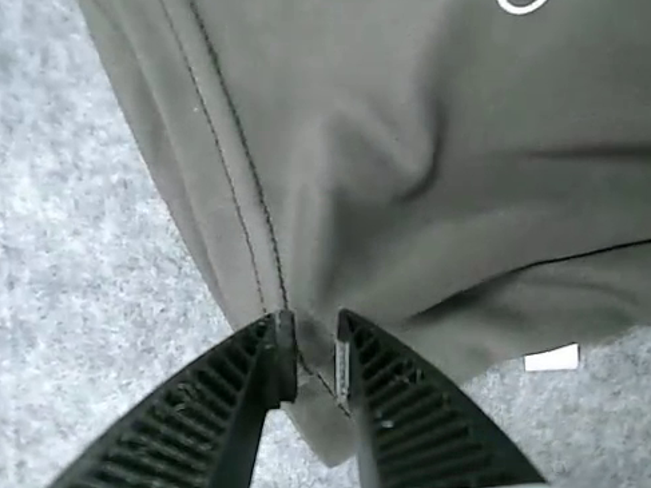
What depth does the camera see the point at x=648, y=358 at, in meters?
About 0.162 meters.
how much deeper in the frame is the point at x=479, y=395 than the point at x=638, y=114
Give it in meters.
My estimate is 0.023 meters.
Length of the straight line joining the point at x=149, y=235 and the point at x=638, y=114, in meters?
That's roughly 0.124 meters.
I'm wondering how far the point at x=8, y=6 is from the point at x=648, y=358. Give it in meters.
That's roughly 0.186 meters.
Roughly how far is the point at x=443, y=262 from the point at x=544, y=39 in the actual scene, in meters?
Estimated: 0.057 meters.
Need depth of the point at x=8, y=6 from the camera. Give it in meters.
About 0.150 meters from the camera.
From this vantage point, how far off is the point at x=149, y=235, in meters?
It's roughly 0.160 meters from the lens.
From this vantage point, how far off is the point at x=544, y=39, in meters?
About 0.140 meters.
